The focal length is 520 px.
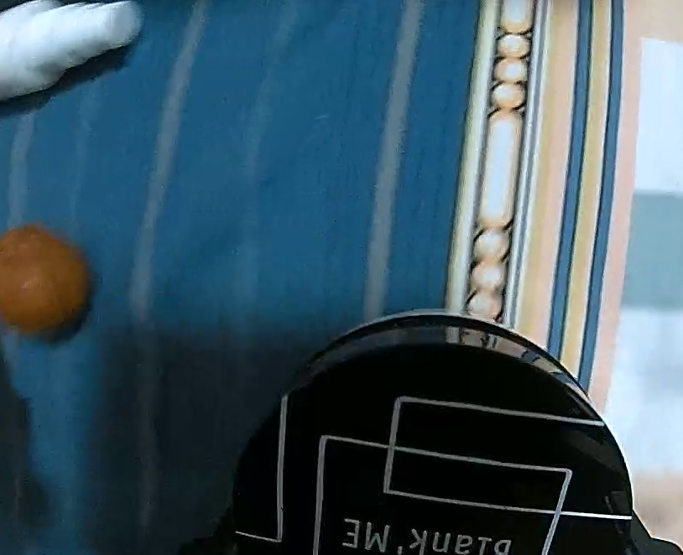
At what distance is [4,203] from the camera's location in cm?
16.1

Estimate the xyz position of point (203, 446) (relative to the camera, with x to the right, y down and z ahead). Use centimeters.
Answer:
(-4.1, 4.7, 13.9)

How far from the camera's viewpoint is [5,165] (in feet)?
0.528

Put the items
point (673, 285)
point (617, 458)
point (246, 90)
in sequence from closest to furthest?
point (617, 458) < point (673, 285) < point (246, 90)

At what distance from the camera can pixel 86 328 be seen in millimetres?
149

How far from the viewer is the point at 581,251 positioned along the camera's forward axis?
0.115 metres

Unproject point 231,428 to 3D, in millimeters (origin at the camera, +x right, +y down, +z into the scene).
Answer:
(-31, 41, 137)

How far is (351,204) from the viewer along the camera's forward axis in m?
0.129

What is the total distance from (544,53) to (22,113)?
17.4 cm

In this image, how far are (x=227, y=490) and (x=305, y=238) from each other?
0.074 metres

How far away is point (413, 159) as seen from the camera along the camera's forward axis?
12.5cm

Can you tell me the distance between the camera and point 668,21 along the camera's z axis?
0.109 m

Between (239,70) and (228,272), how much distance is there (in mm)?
57

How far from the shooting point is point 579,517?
7.3cm

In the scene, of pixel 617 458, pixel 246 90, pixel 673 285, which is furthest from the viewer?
pixel 246 90

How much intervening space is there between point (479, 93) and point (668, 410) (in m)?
0.094

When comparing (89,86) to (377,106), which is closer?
(377,106)

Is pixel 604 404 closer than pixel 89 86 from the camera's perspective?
Yes

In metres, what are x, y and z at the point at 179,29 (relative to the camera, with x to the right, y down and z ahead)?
(-0.052, -0.077, 0.142)

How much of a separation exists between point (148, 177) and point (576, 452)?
13.1 cm

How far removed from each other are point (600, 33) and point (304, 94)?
0.079m

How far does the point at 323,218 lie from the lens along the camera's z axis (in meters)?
0.130

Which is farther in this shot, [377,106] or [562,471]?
[377,106]
